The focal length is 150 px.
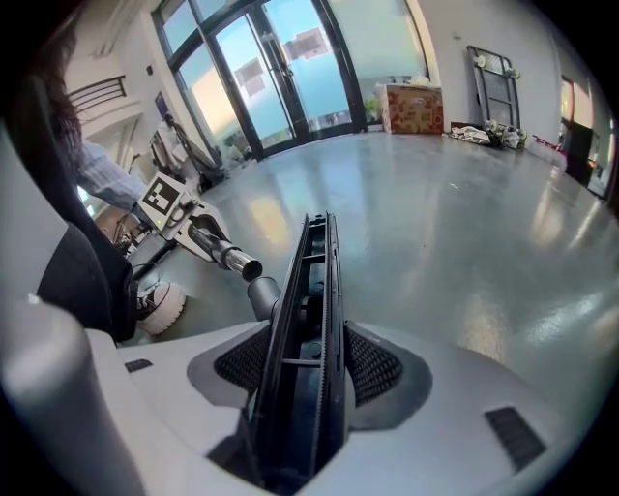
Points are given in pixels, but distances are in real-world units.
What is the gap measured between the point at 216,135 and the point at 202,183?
91.9 centimetres

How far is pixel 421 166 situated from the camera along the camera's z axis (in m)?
0.413

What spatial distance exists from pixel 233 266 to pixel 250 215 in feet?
0.947

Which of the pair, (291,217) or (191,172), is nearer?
(291,217)

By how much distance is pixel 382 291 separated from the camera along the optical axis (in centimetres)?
17.0

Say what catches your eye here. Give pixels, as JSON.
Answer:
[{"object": "nozzle", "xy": [241, 263]}, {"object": "hand trolley", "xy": [487, 69]}]

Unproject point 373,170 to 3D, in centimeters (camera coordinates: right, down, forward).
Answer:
(23.0, -28.5, 45.9)

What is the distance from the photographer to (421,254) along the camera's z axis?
0.187m

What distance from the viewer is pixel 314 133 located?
1.698 m

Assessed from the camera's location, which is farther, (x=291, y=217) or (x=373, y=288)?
(x=291, y=217)

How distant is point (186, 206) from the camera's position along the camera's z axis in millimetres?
218

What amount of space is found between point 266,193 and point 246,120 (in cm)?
218.0

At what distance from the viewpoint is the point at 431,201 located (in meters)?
0.263

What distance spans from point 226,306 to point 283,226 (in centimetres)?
21.4

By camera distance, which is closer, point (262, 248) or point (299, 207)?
point (262, 248)

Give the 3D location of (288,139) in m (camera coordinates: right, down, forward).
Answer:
(-0.307, -1.637, 1.822)

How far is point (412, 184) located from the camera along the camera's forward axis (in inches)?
13.10

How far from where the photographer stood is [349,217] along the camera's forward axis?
29.9cm
